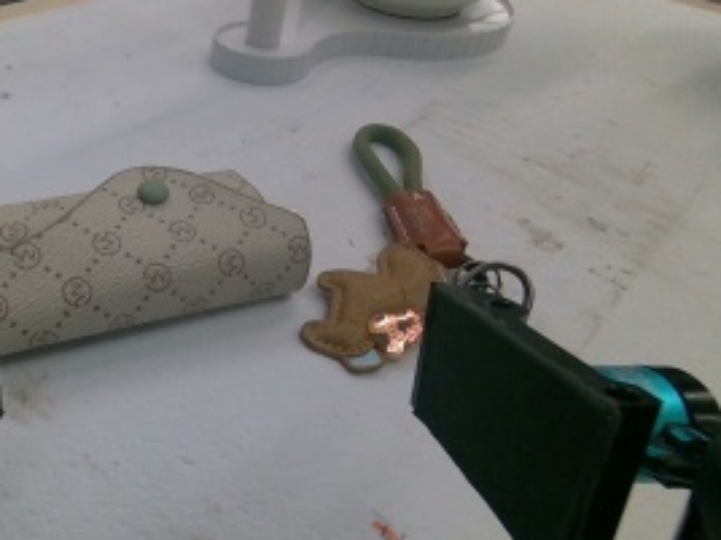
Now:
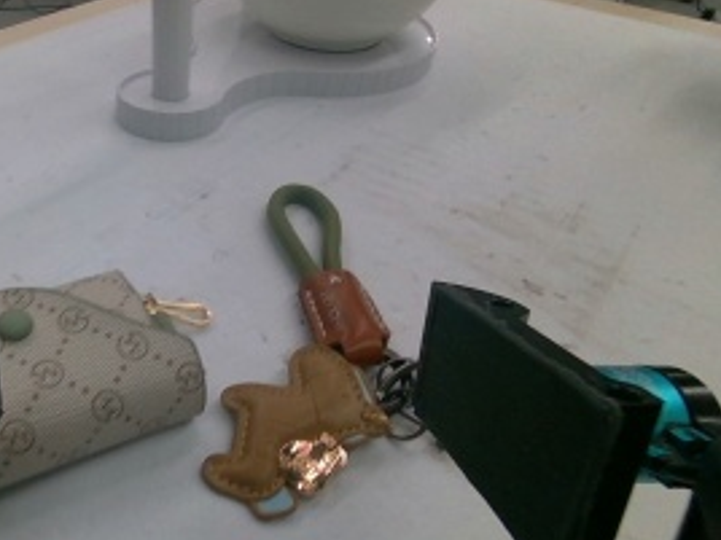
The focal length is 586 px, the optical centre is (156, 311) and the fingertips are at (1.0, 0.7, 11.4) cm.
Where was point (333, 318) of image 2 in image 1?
[417, 226]
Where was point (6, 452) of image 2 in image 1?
[146, 289]
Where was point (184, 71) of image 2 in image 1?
[277, 23]
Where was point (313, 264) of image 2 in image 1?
[396, 186]
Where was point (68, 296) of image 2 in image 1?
[197, 176]
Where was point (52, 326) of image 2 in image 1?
[184, 197]
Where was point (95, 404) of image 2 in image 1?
[221, 259]
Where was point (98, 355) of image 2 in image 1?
[224, 222]
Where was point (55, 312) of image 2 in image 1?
[186, 187]
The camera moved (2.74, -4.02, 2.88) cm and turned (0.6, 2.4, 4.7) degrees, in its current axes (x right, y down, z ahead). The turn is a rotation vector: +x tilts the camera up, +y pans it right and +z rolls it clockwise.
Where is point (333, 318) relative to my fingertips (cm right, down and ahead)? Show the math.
Match in image 1: (417, 226)
Lens distortion: small
Without the rotation = (417, 226) rotated by (-0.6, -2.4, -4.7) degrees = (380, 214)
Shift in y = 214 - 318 = -104 px
Pixels from centre = 214 - 311 = -97 px
Depth = (focal length * move down - pixels from centre * move ahead) / shift = (586 * (-4.02) - (-97) * 2.88) / (-104) = (-2355.72 - (-279.36)) / (-104) = -2076.36 / (-104) = 20.0 cm
Right of the camera = (x - centre x) * depth / focal length = (333 - 156) * 20.0 / 586 = 6.0 cm
Down from the camera = (y - centre y) * depth / focal length = (318 - 311) * 20.0 / 586 = 0.2 cm
From the fingertips = (right, down, depth) - fingertips = (6.0, 0.2, 20.0) - (1.0, 0.7, 11.4) = (5.0, -0.5, 8.6) cm
Would closing now pinch that exact spot? no
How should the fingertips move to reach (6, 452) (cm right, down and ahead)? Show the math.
Match in image 1: (146, 289)
Lens distortion: small
Without the rotation = (146, 289) rotated by (-0.6, -2.4, -4.7) degrees = (120, 297)
Shift in y = 297 - 452 = -155 px
Pixels from centre = 297 - 311 = -14 px
Depth = (focal length * move down - pixels from centre * move ahead) / shift = (586 * (-4.02) - (-14) * 2.88) / (-155) = (-2355.72 - (-40.32)) / (-155) = -2315.4 / (-155) = 14.9 cm
Right of the camera = (x - centre x) * depth / focal length = (6 - 156) * 14.9 / 586 = -3.8 cm
Down from the camera = (y - centre y) * depth / focal length = (452 - 311) * 14.9 / 586 = 3.6 cm
From the fingertips = (right, down, depth) - fingertips = (-3.8, 3.6, 14.9) - (1.0, 0.7, 11.4) = (-4.8, 2.9, 3.5) cm
Would closing now pinch that exact spot? no
